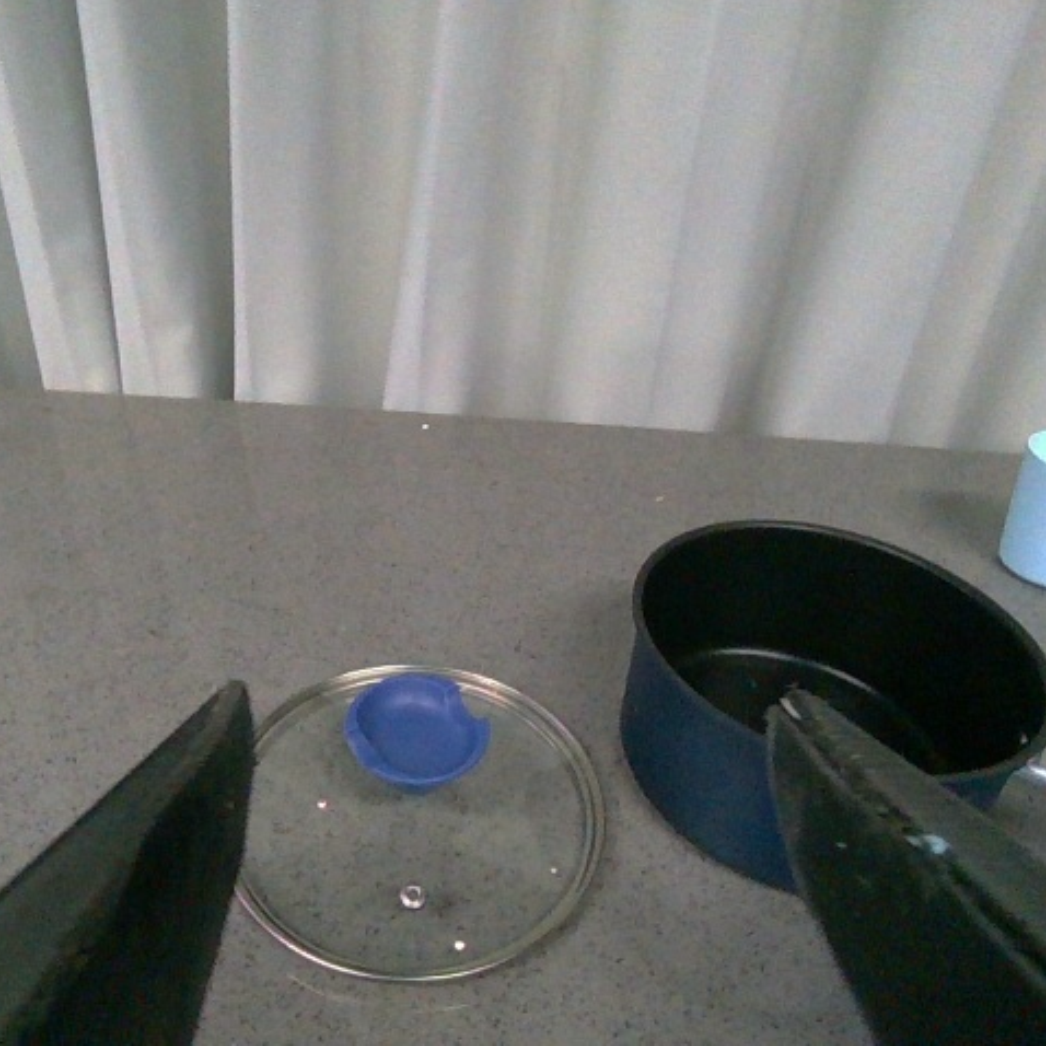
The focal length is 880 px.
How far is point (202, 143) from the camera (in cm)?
65.4
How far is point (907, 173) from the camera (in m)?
0.600
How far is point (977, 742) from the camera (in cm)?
38.2
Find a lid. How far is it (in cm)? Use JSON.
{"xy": [416, 817], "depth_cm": 38.4}
